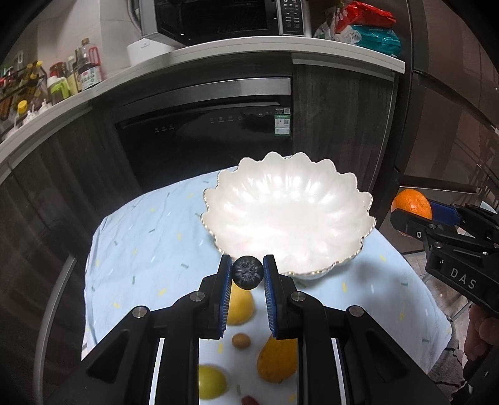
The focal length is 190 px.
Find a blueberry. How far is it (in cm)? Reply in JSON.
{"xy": [246, 270], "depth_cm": 11.5}
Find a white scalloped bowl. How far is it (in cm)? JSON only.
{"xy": [292, 208], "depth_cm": 36.3}
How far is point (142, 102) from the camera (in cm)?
45.6
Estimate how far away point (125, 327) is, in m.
0.050
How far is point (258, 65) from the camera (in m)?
0.386
